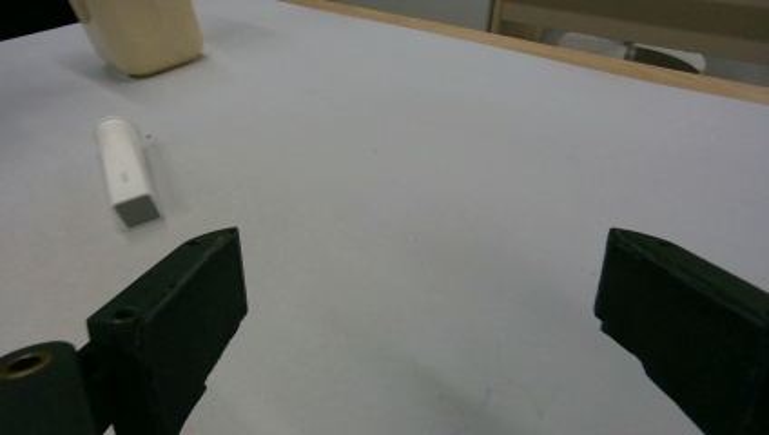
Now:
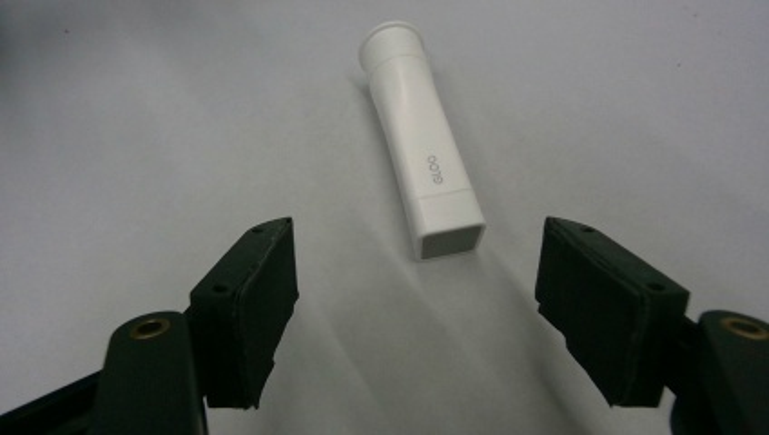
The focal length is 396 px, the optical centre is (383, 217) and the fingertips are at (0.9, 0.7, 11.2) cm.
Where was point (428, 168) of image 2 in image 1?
[120, 177]
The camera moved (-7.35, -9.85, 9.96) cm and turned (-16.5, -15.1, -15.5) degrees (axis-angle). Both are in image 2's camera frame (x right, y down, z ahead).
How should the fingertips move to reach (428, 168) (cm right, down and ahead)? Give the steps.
Match in image 1: (120, 177)
Lens distortion: small
Without the rotation = (120, 177) rotated by (16.5, 15.1, 15.5) degrees = (267, 13)
Shift in x = 267 - 428 = -161 px
Pixels from centre = 267 - 383 = -116 px
Depth = (focal length * move right - pixels from centre * move ahead) / shift = (396 * (-7.35) - (-116) * 9.96) / (-161) = (-2910.6 - (-1155.36)) / (-161) = -1755.24 / (-161) = 10.9 cm
Right of the camera = (x - centre x) * depth / focal length = (428 - 383) * 10.9 / 396 = 1.2 cm
Down from the camera = (y - centre y) * depth / focal length = (168 - 217) * 10.9 / 396 = -1.3 cm
From the fingertips = (right, down, depth) - fingertips = (1.2, -1.3, 10.9) - (0.9, 0.7, 11.2) = (0.3, -2.0, -0.3) cm
Between the fingers? no
